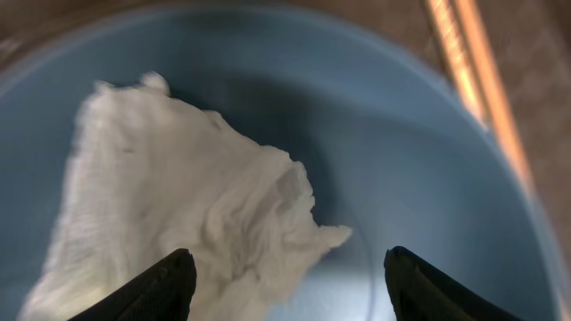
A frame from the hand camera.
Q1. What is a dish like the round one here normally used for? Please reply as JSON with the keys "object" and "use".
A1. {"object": "dish", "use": "holding or serving food"}

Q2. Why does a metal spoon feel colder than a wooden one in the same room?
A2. Metal conducts heat away from your hand faster than wood does.

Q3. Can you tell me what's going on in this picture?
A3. A gripper with two dark tips is over a blue round dish holding a crumpled, pale piece of thin material, with a brown surface behind it.

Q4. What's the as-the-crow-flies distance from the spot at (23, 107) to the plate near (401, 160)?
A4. around 12.9 cm

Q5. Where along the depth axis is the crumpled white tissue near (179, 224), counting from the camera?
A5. around 10.7 cm

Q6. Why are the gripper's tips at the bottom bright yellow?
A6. They're black, not yellow.

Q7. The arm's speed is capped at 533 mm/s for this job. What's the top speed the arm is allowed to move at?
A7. 533 mm/s

